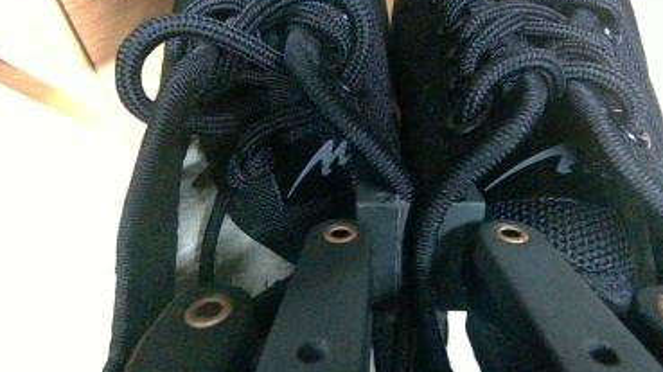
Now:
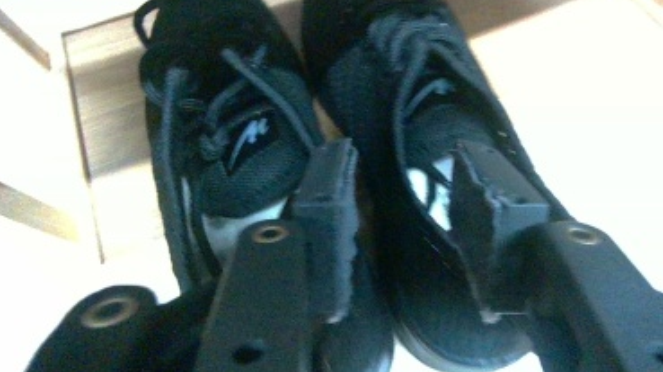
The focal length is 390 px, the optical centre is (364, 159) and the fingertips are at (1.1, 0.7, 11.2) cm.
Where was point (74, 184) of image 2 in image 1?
[80, 75]
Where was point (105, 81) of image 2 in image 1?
out of view
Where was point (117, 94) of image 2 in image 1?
out of view
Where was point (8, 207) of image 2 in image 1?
[7, 78]
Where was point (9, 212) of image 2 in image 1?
[9, 82]
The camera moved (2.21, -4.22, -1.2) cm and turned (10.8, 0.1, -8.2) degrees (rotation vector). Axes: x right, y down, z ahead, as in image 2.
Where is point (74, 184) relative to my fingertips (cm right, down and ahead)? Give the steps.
Same point in image 1: (80, 75)
Lens distortion: small
With the camera's turn undone = (80, 75) rotated by (-10.8, -0.1, 8.2) degrees = (97, 111)
Disparity in y = 111 − 184 = -73 px
Pixels from centre = 111 − 159 = -48 px
Depth = (focal length × move down − pixels from centre × move ahead) / disparity = (390 × (-4.22) − (-48) × (-1.2)) / (-73) = (-1645.8 − 57.6) / (-73) = -1703.4 / (-73) = 23.3 cm
Right of the camera ≈ -17.5 cm
Down from the camera ≈ 1.5 cm
From the fingertips = (right, down, depth) − fingertips = (-17.5, 1.5, 23.3) − (1.1, 0.7, 11.2) = (-18.6, 0.8, 12.1) cm
Is that point where the fingertips would close? no
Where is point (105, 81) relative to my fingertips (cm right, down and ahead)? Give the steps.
Same point in image 1: out of view, so can't triangulate
Depth by eye ≈ 26.9 cm
Right of the camera ≈ -18.1 cm
Down from the camera ≈ -5.4 cm
From the fingertips = (right, down, depth) − fingertips = (-18.1, -5.4, 26.9) − (1.1, 0.7, 11.2) = (-19.2, -6.1, 15.7) cm
Is that point where the fingertips would close? no
